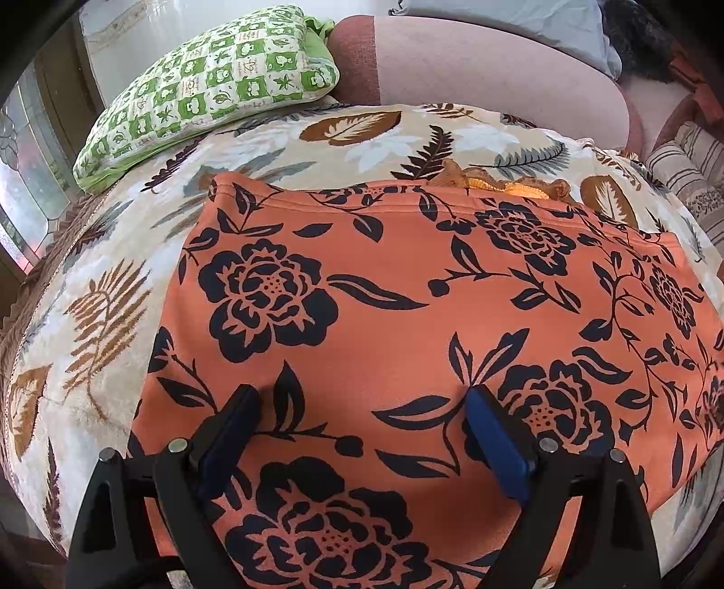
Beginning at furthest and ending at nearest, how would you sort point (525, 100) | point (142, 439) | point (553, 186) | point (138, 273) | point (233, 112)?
point (525, 100)
point (233, 112)
point (553, 186)
point (138, 273)
point (142, 439)

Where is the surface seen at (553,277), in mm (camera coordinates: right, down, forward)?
(117, -20, 139)

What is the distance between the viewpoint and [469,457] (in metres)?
0.088

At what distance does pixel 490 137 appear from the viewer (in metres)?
0.299

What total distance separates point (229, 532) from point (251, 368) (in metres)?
0.075

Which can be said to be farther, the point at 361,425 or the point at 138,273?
the point at 138,273

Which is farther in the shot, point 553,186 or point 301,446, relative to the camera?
point 553,186

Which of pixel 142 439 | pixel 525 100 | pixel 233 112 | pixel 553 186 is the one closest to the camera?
pixel 142 439

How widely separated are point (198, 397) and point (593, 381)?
0.190 metres

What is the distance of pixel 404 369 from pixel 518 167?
0.289 m

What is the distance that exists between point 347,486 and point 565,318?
135 mm

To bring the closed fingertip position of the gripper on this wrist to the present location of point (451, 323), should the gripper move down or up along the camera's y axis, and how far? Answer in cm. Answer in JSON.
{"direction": "up", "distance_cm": 2.9}

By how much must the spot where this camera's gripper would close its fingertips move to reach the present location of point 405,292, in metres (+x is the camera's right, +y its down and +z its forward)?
(0.023, -0.044, 0.007)

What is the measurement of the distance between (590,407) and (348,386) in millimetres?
115

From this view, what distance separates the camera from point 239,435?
0.086m

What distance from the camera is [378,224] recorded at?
172 mm

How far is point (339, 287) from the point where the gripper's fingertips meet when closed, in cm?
4.9

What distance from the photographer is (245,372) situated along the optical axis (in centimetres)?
11.6

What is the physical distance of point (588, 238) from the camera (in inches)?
6.42

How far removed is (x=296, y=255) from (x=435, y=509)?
5.60 inches

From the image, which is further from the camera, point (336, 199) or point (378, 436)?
point (336, 199)

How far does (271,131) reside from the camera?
1.022ft

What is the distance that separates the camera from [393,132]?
0.981ft

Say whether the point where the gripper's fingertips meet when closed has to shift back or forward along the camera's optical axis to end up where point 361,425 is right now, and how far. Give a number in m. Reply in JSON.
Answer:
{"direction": "back", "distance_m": 0.028}

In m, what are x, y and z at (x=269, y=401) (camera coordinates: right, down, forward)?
(-0.039, 0.038, 0.109)

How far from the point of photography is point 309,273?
14.6 centimetres

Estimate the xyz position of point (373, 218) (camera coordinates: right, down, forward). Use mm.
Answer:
(8, -61, 176)
